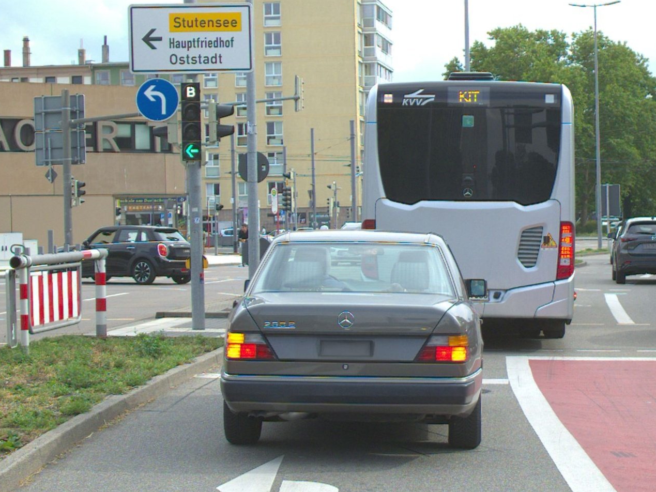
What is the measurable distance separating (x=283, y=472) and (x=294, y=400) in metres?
0.48

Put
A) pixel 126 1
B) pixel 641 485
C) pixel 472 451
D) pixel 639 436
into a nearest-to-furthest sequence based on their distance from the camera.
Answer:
pixel 641 485 → pixel 472 451 → pixel 639 436 → pixel 126 1

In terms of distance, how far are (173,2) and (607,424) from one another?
13.0 meters

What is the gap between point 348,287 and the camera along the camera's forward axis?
12635 millimetres

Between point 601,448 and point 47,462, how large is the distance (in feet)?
12.3

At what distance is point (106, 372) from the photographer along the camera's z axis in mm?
15684

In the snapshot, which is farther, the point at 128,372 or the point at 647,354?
the point at 647,354

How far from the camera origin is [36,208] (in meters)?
73.7

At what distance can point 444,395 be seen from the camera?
10.4 meters

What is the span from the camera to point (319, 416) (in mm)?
10465

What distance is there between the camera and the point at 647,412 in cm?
1423

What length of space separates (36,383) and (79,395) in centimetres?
144

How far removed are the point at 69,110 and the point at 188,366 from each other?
4554cm

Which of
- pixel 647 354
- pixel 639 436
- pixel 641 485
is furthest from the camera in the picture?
pixel 647 354

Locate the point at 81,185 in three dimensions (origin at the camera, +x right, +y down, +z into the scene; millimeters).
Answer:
(-10345, -2509, 74927)

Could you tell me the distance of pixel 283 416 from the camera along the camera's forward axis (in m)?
10.5

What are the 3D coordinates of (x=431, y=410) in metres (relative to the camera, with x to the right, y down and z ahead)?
(0.61, 0.96, 10.38)

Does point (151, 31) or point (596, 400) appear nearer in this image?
point (596, 400)

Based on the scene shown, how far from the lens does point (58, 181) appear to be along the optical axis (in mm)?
74306

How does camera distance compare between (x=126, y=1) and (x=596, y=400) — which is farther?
(x=126, y=1)

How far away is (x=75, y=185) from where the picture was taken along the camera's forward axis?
2942 inches

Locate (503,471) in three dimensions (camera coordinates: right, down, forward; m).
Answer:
(1.07, 1.37, 10.81)

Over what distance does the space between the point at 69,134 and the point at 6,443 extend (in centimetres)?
5075
